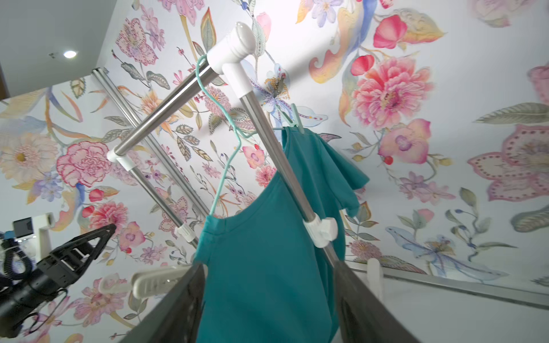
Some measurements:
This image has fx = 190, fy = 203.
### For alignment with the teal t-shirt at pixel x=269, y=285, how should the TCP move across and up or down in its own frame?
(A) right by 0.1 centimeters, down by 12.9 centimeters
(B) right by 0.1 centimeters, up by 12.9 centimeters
A

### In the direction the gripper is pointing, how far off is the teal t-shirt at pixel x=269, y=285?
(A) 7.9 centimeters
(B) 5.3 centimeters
A

